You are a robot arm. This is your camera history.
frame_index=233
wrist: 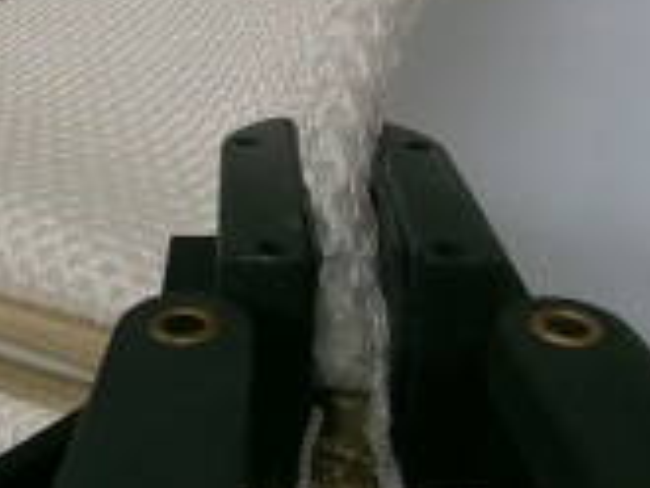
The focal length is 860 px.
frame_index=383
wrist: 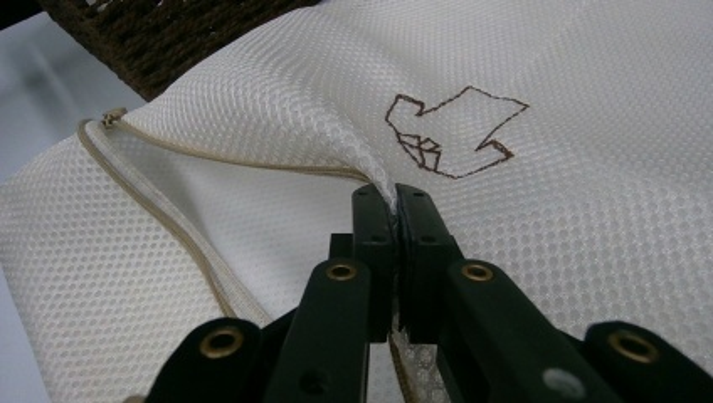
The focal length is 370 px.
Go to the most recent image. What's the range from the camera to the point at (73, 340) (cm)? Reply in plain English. From the lens, the point at (73, 340) is about 13.1 cm away.
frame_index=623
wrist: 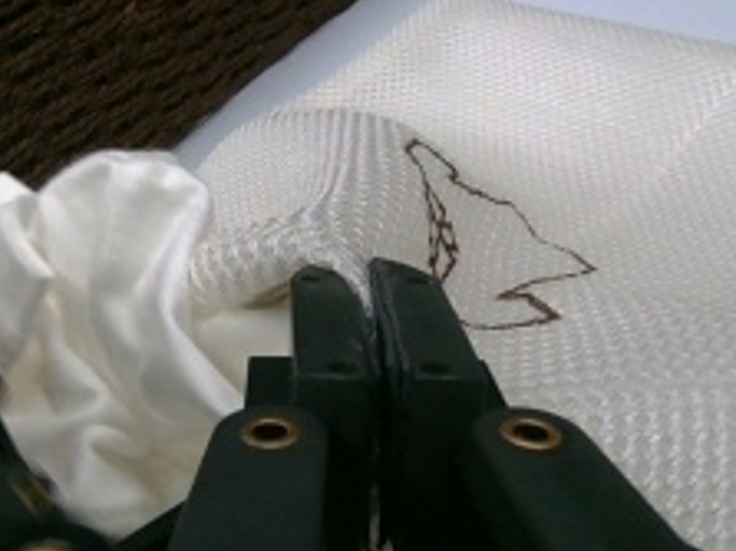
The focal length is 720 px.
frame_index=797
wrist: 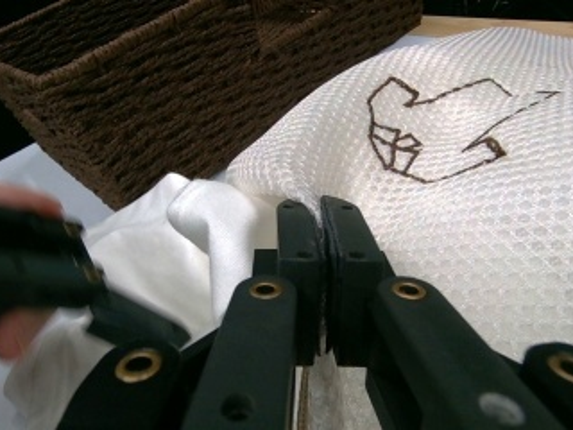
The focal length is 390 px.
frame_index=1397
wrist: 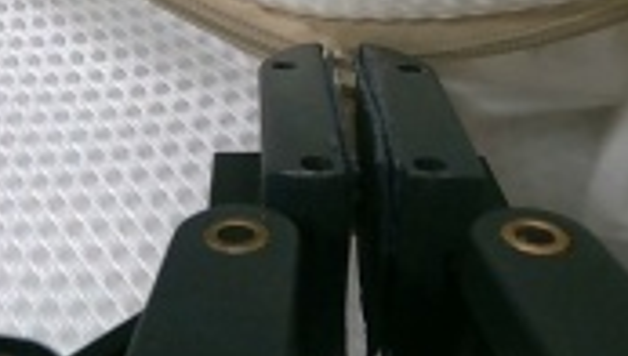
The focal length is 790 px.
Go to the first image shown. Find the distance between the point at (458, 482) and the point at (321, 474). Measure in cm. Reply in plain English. The distance from the point at (458, 482) to the point at (321, 474) is 1.3 cm.
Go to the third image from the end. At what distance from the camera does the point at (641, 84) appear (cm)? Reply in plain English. The scene depth at the point at (641, 84) is 28.2 cm.
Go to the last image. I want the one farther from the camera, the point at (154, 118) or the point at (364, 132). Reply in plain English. Of the point at (154, 118) and the point at (364, 132), the more distant from the viewpoint is the point at (154, 118).
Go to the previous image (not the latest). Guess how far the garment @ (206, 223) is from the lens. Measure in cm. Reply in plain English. The depth of the garment @ (206, 223) is 13.7 cm.
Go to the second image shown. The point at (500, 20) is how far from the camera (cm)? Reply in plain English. The point at (500, 20) is at a depth of 22.7 cm.
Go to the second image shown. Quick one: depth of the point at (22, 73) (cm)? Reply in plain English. The camera sees the point at (22, 73) at a depth of 30.3 cm.
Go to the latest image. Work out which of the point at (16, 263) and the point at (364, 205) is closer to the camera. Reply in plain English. Between the point at (16, 263) and the point at (364, 205), the one that comes first in depth is the point at (364, 205).
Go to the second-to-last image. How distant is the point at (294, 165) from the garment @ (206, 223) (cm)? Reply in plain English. distance from the garment @ (206, 223) to the point at (294, 165) is roughly 4.7 cm
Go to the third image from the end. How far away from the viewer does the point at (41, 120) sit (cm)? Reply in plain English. The point at (41, 120) sits 27.1 cm from the camera.
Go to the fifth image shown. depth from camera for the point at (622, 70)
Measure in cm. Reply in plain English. From where the picture was taken, the point at (622, 70) is about 11.4 cm away.
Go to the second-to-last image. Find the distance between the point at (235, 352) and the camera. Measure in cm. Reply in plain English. The point at (235, 352) lies at roughly 5.7 cm from the camera.
